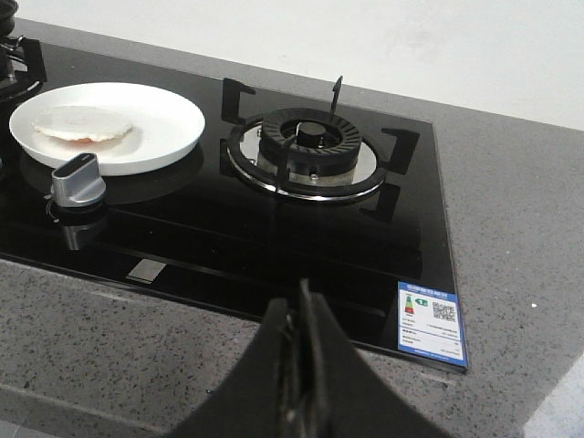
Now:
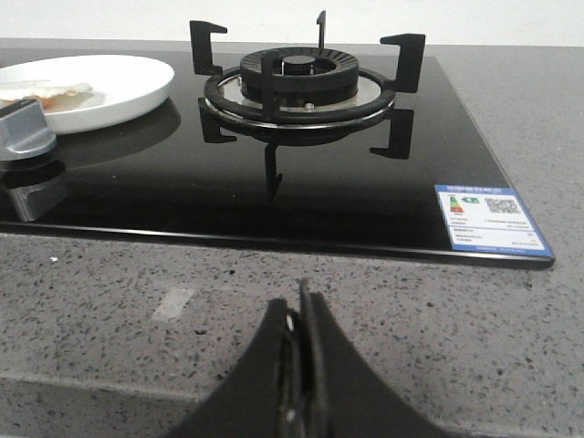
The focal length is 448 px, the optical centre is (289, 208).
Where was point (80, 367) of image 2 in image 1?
[127, 408]
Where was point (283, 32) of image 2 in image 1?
[303, 66]
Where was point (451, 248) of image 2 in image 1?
[396, 348]
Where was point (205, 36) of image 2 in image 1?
[235, 93]
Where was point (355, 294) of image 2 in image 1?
hidden
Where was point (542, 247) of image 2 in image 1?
[461, 358]
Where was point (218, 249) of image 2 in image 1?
[227, 316]
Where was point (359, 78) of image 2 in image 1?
[361, 147]
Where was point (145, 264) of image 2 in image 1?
[172, 322]
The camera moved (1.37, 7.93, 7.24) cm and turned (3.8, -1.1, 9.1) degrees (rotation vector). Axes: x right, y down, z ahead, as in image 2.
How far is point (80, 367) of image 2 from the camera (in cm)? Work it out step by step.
In image 1: (127, 408)
Lens distortion: small
Corrected for the turn = (127, 408) rotated by (-3.8, 1.1, -9.1) degrees = (168, 467)
Shift in y = 467 - 367 = 100 px
Pixels from centre = 467 - 208 = 259 px
Depth = (focal length · move down - pixels from centre · move ahead) / shift = (448 · 7.93 - 259 · 7.24) / 100 = (3552.64 - 1875.16) / 100 = 1677.48 / 100 = 16.8 cm
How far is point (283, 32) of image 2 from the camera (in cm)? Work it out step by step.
In image 1: (303, 66)
Lens distortion: small
Corrected for the turn = (303, 66) rotated by (-3.8, 1.1, -9.1) degrees = (291, 97)
Shift in y = 97 - 32 = 65 px
Pixels from centre = 97 - 208 = -111 px
Depth = (focal length · move down - pixels from centre · move ahead) / shift = (448 · 7.93 - (-111) · 7.24) / 65 = (3552.64 - (-803.64)) / 65 = 4356.28 / 65 = 67.0 cm
